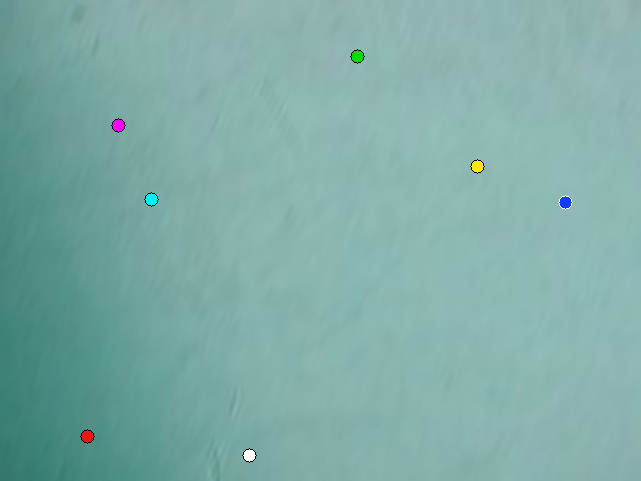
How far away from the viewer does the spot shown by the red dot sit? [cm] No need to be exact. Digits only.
29
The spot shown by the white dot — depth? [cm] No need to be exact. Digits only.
29
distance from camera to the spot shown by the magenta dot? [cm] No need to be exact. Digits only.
33
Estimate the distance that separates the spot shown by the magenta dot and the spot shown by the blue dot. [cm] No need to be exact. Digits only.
12
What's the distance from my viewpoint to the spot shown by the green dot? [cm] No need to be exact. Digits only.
34
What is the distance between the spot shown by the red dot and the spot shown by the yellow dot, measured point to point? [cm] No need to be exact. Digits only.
13
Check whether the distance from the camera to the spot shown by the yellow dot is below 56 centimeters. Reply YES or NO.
YES
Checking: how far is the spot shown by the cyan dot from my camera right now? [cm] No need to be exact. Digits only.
32
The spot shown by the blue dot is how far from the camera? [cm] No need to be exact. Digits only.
32
